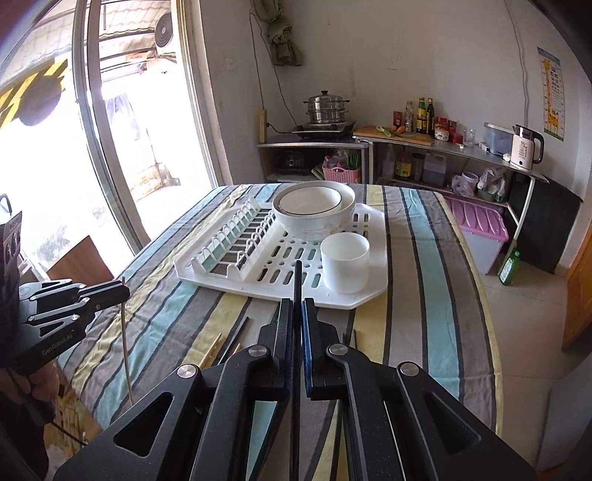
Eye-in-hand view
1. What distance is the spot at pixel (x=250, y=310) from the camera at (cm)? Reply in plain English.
The spot at pixel (x=250, y=310) lies at roughly 32.0 cm from the camera.
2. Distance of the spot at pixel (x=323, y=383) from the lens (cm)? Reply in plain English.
The spot at pixel (x=323, y=383) has a depth from the camera of 6.5 cm.
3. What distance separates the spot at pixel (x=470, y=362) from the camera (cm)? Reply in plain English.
The estimated depth of the spot at pixel (x=470, y=362) from the camera is 19.4 cm.
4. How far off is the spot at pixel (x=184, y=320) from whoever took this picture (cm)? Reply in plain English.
The spot at pixel (x=184, y=320) has a depth from the camera of 31.3 cm.
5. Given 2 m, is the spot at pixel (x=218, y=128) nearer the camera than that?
Yes.
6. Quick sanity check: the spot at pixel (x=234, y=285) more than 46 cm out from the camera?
No.
